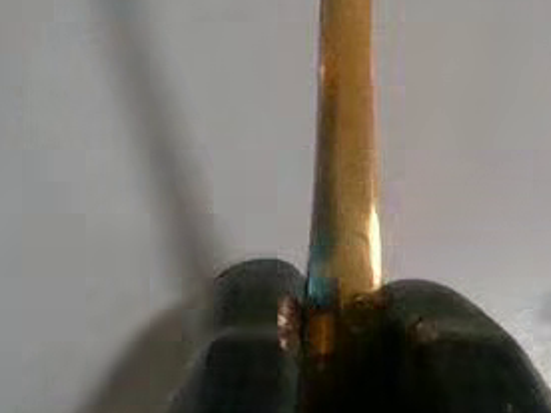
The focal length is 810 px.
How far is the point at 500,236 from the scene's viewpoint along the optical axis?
12.4 centimetres

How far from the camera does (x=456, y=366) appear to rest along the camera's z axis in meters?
0.071

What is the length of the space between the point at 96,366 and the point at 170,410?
0.124 feet

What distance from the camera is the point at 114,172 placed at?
114 mm

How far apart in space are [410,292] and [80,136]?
0.177 feet

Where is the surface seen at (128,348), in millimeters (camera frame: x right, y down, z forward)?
(-19, 19, 105)

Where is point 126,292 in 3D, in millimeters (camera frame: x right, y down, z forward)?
(-20, 12, 108)

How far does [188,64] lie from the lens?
0.122 metres

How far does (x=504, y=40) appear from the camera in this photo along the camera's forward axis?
137mm

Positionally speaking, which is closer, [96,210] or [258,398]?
[258,398]

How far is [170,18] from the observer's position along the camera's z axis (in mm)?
125

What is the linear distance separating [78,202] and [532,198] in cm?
6.9

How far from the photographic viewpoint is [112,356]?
0.104m

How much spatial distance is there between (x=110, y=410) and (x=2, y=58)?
0.053 meters

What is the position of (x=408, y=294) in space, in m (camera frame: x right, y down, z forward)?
(0.014, 0.010, 0.087)

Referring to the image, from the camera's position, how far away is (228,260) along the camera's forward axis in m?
0.112

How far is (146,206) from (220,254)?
12 mm

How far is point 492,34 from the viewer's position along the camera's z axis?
0.137 meters
